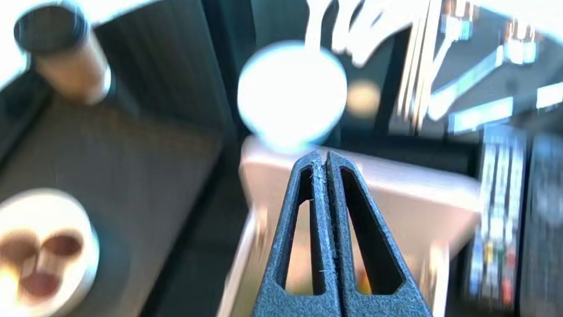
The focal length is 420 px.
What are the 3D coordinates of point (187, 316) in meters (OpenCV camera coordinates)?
(-0.086, 0.145, 0.369)

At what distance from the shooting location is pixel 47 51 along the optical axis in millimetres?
420

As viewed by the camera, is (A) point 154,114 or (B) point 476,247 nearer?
(B) point 476,247

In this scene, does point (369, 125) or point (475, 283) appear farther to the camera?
point (369, 125)

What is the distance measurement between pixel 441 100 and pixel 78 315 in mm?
443

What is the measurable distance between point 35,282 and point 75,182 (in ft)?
0.360

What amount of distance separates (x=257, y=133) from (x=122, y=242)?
0.174 m

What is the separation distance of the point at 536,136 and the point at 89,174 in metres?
0.487

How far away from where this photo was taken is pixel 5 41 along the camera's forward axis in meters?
0.773

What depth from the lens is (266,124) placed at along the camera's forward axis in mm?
438

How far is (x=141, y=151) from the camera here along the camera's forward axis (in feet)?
1.489

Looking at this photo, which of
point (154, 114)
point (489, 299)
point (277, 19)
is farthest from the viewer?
point (277, 19)

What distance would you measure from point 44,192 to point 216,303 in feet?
0.725

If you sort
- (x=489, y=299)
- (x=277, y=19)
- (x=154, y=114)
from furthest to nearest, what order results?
(x=277, y=19)
(x=154, y=114)
(x=489, y=299)

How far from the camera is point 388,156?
446 mm

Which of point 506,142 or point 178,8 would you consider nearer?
point 506,142

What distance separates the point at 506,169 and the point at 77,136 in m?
0.462

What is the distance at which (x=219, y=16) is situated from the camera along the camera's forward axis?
0.550 metres

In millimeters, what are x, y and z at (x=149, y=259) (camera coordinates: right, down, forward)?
(-129, 99, 395)

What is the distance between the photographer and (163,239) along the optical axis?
1.328 ft

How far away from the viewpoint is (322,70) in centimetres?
45.8

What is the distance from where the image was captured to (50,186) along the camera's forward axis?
1.427ft

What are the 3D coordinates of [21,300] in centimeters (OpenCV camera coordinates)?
(-23.4, 12.8, 36.0)
